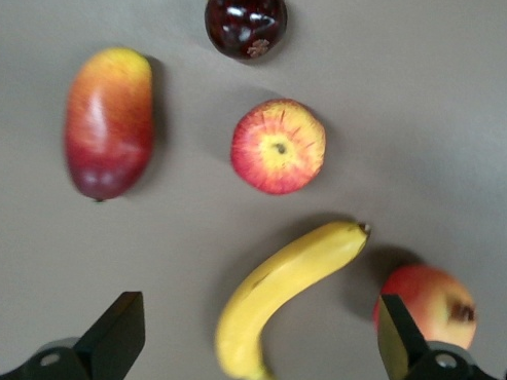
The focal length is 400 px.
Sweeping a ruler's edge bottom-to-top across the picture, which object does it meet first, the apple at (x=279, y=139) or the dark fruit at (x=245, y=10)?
the apple

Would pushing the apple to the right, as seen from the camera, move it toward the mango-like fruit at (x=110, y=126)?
no

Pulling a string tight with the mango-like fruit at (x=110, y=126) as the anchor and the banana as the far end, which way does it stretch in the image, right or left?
right

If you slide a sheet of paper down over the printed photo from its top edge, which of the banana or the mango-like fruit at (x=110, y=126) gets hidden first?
the mango-like fruit

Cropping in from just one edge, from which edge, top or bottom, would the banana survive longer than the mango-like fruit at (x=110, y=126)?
top

